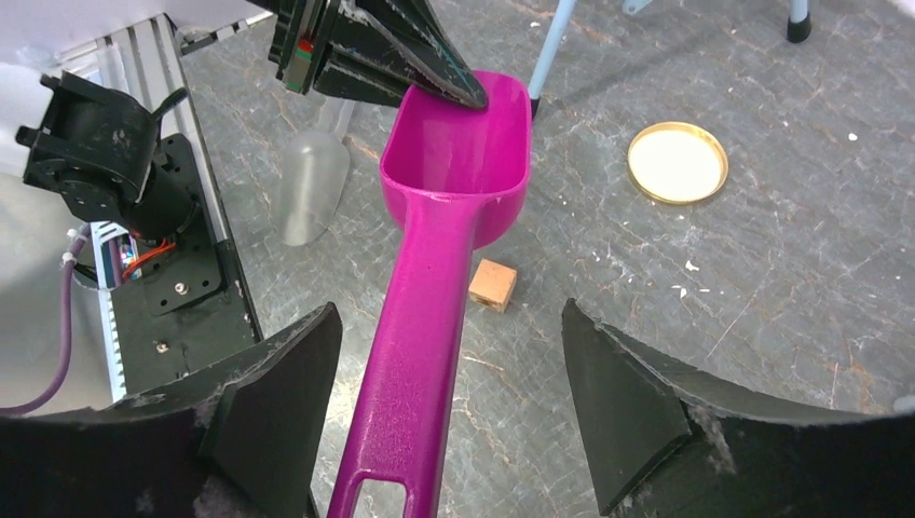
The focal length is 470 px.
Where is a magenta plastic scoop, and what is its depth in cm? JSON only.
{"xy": [455, 159], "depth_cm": 22.7}
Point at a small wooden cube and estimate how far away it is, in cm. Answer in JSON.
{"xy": [493, 280], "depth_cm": 37.0}
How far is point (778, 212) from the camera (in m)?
0.40
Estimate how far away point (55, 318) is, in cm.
42.7
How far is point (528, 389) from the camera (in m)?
0.36
